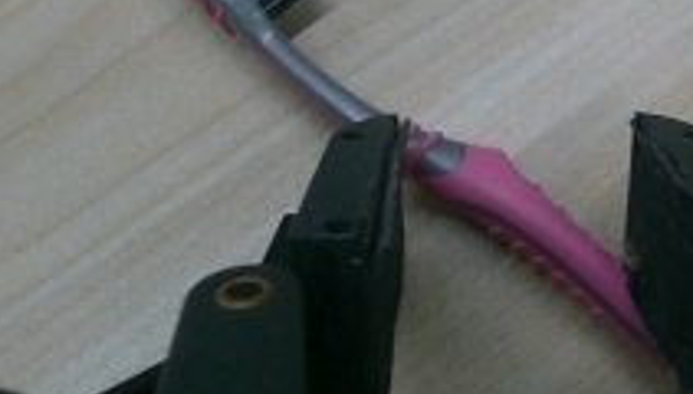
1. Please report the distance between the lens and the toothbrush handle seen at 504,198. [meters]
I'd estimate 0.107 m.
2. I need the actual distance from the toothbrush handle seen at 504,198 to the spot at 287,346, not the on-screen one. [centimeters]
Around 5.3 cm.
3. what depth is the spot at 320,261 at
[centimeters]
Estimated at 7.1 cm.
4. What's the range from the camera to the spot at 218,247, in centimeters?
I'd estimate 11.9 cm.
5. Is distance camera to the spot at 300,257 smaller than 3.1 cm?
nope
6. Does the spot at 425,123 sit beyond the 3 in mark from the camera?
yep
